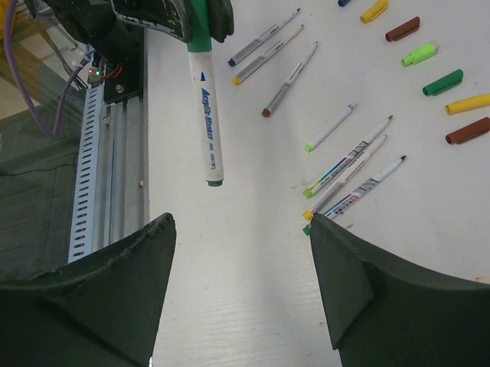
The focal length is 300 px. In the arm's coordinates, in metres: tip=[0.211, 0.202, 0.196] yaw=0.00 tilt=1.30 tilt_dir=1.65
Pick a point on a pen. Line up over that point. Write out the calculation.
Pen: at (286, 86)
Spot straight below the gripper: (294, 268)
Gap right in the picture ≈ 0.006 m, ignoring height (the point only appears left of the landing spot because of the viewpoint)
Gap up in the picture ≈ 0.232 m
Picture right, in the arm's axes = (cos(yaw), sin(yaw)) = (cos(0.00), sin(0.00)) = (1.000, 0.000)
Picture up, in the arm's axes = (-sin(yaw), cos(yaw)) = (0.000, 1.000)
Move = gap right · picture right + gap up · picture up = 0.006 · (1.000, 0.000) + 0.232 · (0.000, 1.000) = (0.006, 0.232) m
Target = tip + move = (0.211, 0.202) + (0.006, 0.232) = (0.217, 0.434) m
Distance to move = √(0.006² + 0.232²) = 0.232 m
Lined up before the move (within 0.02 m)? 0.232 ≥ 0.02, so no
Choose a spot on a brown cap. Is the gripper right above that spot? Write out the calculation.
Brown cap: at (407, 28)
Spot straight below the gripper: (294, 268)
Gap right in the picture ≈ 0.161 m
Gap up in the picture ≈ 0.282 m
Picture right, in the arm's axes = (cos(yaw), sin(yaw)) = (cos(0.00), sin(0.00)) = (1.000, 0.000)
Picture up, in the arm's axes = (-sin(yaw), cos(yaw)) = (0.000, 1.000)
Move = gap right · picture right + gap up · picture up = 0.161 · (1.000, 0.000) + 0.282 · (0.000, 1.000) = (0.161, 0.282) m
Target = tip + move = (0.211, 0.202) + (0.161, 0.282) = (0.372, 0.484) m
Distance to move = √(0.161² + 0.282²) = 0.325 m
Lined up (within 0.02 m)? 0.325 ≥ 0.02, so no
